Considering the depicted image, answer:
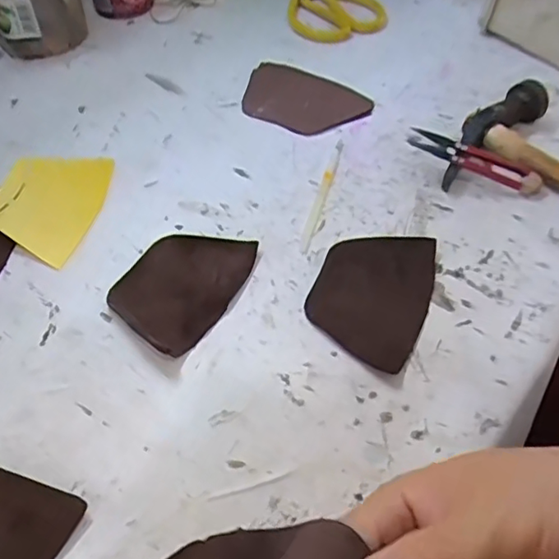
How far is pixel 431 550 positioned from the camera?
171mm

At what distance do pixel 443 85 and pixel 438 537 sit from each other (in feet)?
1.426

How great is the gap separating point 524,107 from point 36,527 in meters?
0.458

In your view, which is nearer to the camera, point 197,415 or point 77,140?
point 197,415

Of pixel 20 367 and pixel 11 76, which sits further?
pixel 11 76

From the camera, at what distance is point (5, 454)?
0.996 feet

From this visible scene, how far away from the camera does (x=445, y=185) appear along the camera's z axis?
43.1 centimetres

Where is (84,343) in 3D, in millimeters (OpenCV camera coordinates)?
(-120, 39, 350)

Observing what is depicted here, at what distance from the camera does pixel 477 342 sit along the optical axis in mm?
347

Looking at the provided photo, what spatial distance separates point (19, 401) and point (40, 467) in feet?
0.146

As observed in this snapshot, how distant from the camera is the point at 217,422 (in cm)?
31.6

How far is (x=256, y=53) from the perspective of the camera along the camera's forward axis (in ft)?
1.866

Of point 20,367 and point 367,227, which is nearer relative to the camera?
point 20,367

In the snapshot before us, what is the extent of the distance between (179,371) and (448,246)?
0.662ft

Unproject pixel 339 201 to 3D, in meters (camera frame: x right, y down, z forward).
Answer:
(0.045, -0.058, 0.428)

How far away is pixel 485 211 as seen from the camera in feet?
1.386

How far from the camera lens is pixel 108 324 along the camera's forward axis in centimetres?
35.8

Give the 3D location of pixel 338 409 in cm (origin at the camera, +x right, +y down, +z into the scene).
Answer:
(3.3, 7.3, 32.0)

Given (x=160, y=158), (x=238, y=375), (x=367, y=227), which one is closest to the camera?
(x=238, y=375)

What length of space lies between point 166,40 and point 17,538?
49.0cm

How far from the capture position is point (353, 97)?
0.526m

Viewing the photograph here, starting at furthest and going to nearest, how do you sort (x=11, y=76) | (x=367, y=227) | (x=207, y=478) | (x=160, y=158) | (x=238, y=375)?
(x=11, y=76) → (x=160, y=158) → (x=367, y=227) → (x=238, y=375) → (x=207, y=478)

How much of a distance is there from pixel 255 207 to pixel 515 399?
221mm
